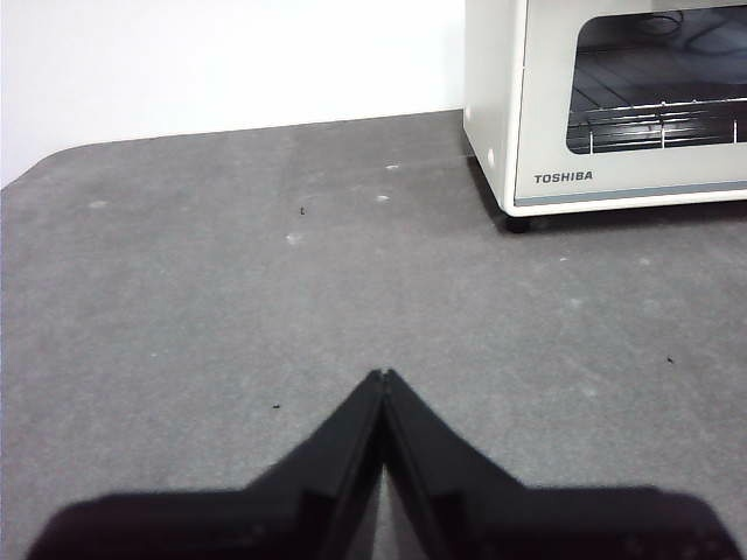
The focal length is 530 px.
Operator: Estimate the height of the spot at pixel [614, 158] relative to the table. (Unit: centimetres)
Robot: Approximately 6.2 centimetres.
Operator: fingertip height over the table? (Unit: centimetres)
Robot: Approximately 11.6 centimetres.
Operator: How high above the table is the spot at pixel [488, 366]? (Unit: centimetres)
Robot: Approximately 0.0 centimetres.
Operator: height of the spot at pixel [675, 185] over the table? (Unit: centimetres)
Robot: Approximately 3.9 centimetres.
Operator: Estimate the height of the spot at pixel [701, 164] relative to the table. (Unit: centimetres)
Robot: Approximately 5.3 centimetres.
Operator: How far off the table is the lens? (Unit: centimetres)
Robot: Approximately 20.9 centimetres.
